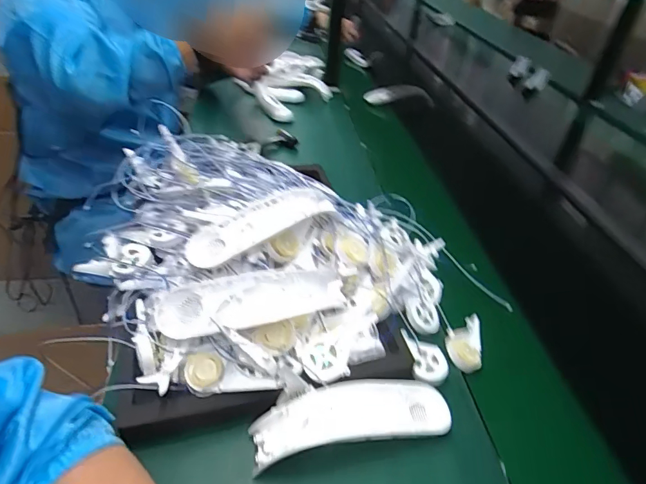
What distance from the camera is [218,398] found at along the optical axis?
0.419 m

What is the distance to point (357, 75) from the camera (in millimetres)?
1542

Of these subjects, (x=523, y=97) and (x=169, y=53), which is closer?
(x=169, y=53)

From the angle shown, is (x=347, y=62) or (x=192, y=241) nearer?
(x=192, y=241)

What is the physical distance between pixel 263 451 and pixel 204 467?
5.6 centimetres

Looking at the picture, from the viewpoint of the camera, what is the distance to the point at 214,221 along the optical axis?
52.3 cm

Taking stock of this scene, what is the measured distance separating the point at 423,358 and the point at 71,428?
343mm

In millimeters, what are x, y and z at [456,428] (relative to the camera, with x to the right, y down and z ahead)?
(137, 192, 436)

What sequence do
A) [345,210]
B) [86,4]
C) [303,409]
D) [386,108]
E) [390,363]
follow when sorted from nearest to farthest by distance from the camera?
[303,409], [390,363], [345,210], [86,4], [386,108]

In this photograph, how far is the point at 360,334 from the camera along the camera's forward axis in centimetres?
45.8

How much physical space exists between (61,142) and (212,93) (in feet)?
1.401

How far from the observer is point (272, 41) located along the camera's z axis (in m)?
1.215

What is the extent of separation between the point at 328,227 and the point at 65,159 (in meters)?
0.614

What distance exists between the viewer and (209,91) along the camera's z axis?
3.837 ft

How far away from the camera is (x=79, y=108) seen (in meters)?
0.687

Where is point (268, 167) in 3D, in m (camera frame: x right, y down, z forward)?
(-0.079, -0.109, 0.633)

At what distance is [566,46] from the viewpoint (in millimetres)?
2204

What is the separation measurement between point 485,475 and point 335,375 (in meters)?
0.171

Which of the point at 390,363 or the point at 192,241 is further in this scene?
the point at 192,241

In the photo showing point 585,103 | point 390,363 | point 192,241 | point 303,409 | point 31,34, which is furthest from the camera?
point 585,103

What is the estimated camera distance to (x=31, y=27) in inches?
26.02

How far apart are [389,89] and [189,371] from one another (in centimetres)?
99.7

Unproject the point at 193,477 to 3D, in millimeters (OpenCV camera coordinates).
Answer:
(-117, 214, 400)
